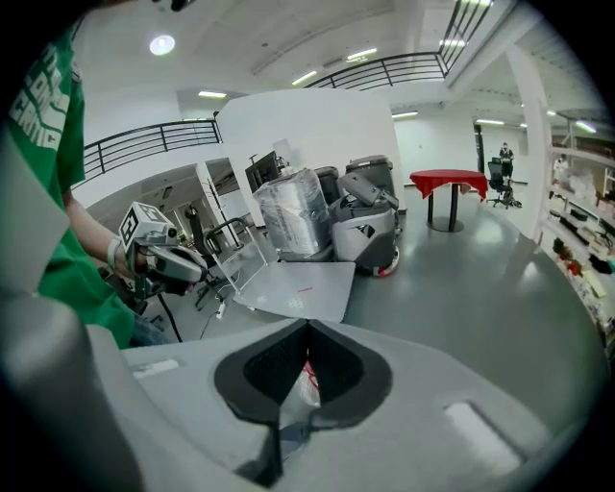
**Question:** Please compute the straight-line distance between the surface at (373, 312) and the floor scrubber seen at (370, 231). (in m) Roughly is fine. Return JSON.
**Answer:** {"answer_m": 0.6}

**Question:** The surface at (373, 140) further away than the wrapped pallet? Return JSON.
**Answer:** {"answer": true}

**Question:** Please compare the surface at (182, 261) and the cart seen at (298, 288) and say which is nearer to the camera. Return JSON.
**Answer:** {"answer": "surface at (182, 261)"}

